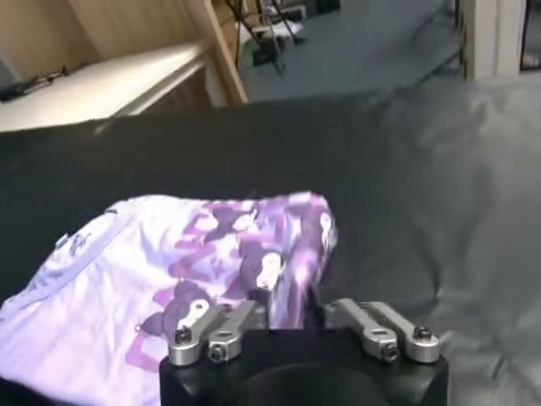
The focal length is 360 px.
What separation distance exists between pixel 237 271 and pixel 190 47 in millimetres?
1107

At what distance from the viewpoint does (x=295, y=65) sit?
3.311 metres

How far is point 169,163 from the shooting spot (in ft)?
1.682

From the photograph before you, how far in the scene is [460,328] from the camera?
21.3 cm

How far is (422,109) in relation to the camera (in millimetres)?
421

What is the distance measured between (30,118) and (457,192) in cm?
114.8

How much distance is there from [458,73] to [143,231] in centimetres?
237.1

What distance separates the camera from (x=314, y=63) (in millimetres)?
3221

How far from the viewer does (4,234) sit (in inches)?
19.37

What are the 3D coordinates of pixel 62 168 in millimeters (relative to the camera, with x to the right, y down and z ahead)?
(-361, -60, 628)

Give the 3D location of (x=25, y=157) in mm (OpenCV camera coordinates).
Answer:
(-498, -93, 737)

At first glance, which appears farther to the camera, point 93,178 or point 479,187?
point 93,178

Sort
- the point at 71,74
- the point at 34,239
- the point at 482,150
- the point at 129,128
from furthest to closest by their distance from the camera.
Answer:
1. the point at 71,74
2. the point at 129,128
3. the point at 34,239
4. the point at 482,150

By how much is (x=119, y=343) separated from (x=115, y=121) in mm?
602

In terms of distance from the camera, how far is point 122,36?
5.161 feet

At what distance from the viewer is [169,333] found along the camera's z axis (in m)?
0.237

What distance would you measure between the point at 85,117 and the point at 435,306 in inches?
35.16

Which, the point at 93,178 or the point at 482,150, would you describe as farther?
the point at 93,178

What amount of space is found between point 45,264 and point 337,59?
10.418 feet

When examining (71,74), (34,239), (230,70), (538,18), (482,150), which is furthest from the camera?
(538,18)

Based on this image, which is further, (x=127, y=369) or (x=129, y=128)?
(x=129, y=128)

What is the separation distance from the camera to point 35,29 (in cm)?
174.3

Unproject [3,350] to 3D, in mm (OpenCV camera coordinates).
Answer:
(-194, 107, 261)
